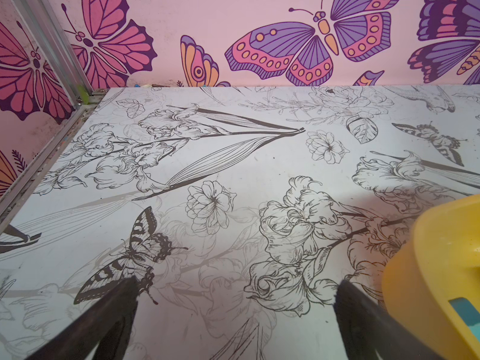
* **finger-to-yellow tray seen at column 467, row 255 gap:** 222 mm
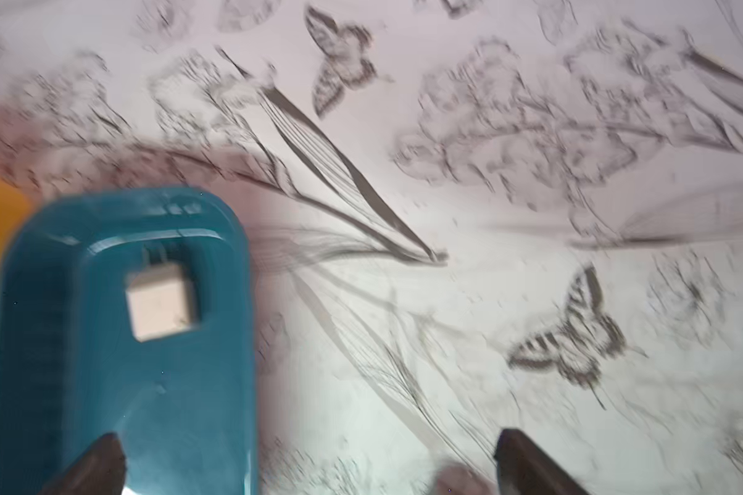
* **finger-to-blue tray seen at column 82, row 382 gap:** 282 mm
